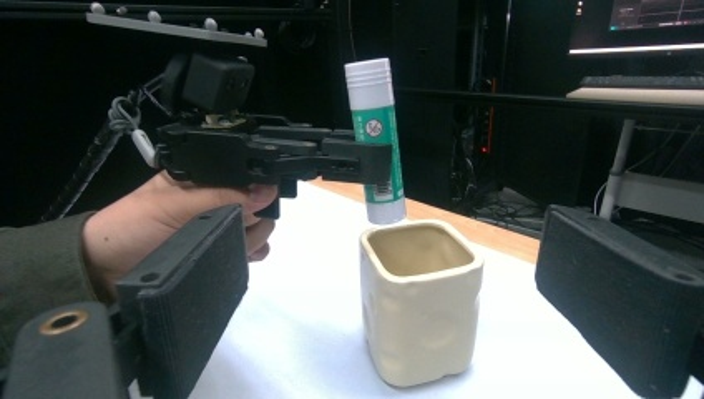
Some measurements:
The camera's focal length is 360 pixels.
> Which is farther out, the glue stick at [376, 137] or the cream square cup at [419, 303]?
The cream square cup.
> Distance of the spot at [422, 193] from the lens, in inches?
~70.7 in.
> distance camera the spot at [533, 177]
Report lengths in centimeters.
~196.0 cm.
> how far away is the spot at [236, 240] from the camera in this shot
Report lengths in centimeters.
~9.1 cm.
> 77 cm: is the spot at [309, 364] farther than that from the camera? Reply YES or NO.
NO.
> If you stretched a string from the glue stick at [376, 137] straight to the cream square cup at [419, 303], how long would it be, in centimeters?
~11.8 cm.
